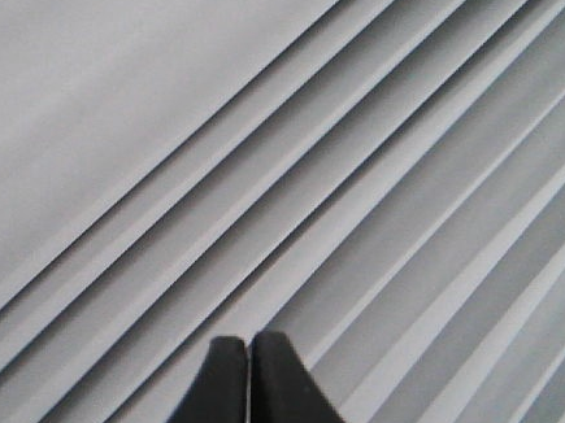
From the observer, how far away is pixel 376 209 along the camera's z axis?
957 millimetres

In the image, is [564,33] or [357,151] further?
[564,33]

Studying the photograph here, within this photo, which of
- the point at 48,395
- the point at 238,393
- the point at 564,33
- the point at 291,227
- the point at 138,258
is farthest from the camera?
the point at 564,33

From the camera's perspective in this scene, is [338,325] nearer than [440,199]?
Yes

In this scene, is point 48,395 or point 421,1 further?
point 421,1

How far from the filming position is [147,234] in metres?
0.823

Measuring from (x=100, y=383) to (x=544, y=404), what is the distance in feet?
2.158

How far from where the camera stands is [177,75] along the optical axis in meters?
0.797

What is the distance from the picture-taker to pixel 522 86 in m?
1.070

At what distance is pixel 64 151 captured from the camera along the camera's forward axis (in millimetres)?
736

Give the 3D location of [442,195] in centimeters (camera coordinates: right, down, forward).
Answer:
(23.5, -2.4, 97.1)

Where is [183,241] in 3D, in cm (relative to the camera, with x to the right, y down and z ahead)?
(-12.8, 4.0, 82.4)

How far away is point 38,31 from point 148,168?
20.3 cm

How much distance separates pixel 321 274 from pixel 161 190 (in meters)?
0.262

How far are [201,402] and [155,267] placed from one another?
0.738 metres

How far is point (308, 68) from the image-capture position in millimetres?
901

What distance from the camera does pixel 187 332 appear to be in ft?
2.556

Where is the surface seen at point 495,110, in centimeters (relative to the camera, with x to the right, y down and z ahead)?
(33.3, -15.8, 104.2)

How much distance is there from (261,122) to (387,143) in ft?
0.656

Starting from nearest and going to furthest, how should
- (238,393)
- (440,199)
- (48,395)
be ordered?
(238,393) → (48,395) → (440,199)

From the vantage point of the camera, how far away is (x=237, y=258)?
866 mm

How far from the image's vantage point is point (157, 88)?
0.789 m

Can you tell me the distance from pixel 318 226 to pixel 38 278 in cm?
37.6
